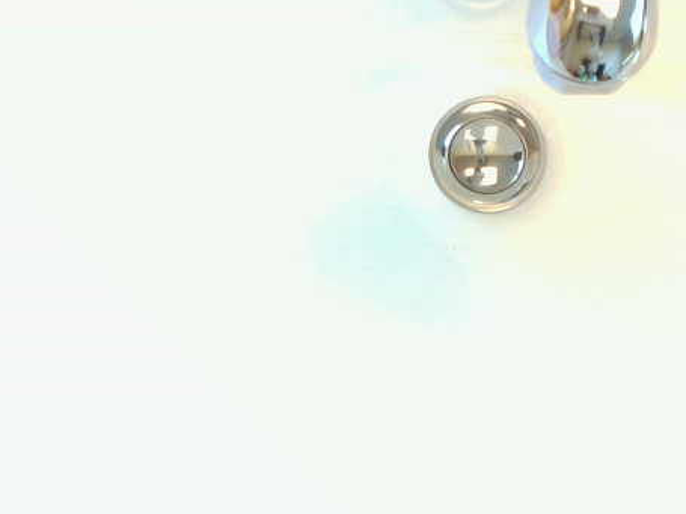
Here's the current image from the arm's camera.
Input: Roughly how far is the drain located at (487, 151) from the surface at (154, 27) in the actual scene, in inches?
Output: About 8 in, straight-line.
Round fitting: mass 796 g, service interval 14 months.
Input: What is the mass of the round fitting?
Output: The round fitting has a mass of 796 g.
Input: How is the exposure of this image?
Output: It is overexposed, with most of the white surface washed out.
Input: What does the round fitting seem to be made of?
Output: Shiny metal, possibly chrome
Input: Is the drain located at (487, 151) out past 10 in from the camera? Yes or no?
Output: Yes
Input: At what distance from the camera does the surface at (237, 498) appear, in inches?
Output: That's 19 in.
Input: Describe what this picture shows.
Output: A bright white surface, seemingly a sink basin, with a round shiny fitting and part of another shiny rounded object near the top right.
